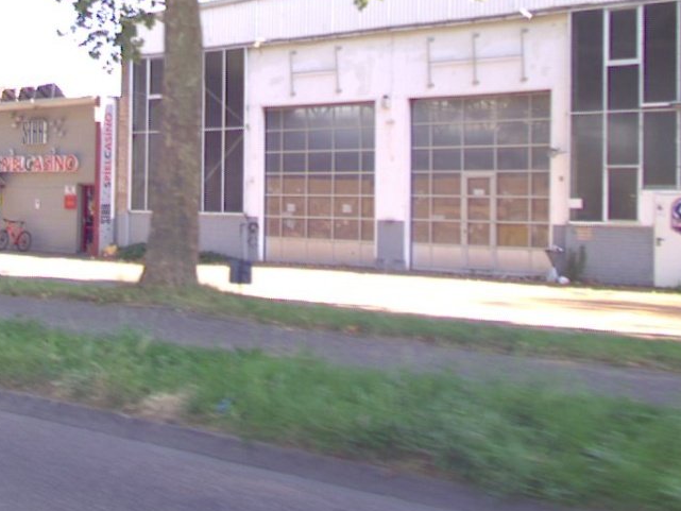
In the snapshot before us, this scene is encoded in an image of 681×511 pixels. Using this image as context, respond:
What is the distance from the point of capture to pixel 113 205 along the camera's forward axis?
113 ft

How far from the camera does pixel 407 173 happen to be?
28.4 m

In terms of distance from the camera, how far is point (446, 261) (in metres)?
23.5

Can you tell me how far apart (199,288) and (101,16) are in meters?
10.3

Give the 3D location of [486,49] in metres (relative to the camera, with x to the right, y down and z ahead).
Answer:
(3.59, -5.06, 26.91)

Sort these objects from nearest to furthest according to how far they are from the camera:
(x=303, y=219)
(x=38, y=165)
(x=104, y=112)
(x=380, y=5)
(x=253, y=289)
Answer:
(x=253, y=289), (x=380, y=5), (x=303, y=219), (x=104, y=112), (x=38, y=165)

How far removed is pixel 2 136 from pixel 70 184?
13.4ft

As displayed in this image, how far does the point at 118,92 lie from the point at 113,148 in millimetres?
1776

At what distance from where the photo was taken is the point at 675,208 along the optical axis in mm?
24451

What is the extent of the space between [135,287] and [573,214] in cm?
1703

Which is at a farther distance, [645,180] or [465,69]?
[465,69]

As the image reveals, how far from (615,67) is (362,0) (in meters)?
7.27

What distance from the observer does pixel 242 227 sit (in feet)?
44.8

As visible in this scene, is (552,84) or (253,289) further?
(552,84)

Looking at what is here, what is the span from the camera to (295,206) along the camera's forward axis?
101ft

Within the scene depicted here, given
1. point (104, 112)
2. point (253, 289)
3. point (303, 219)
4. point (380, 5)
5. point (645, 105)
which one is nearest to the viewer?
point (253, 289)

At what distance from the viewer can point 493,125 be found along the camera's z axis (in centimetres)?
2720

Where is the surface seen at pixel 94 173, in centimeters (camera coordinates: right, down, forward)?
(-812, -259, 3406)

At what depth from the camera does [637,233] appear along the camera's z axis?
82.0 feet

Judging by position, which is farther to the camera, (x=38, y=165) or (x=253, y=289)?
(x=38, y=165)

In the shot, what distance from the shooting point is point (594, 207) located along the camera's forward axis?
25.5 meters

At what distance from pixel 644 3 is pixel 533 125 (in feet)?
12.6

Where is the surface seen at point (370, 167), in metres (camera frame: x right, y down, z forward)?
(0.78, -2.38, 29.32)
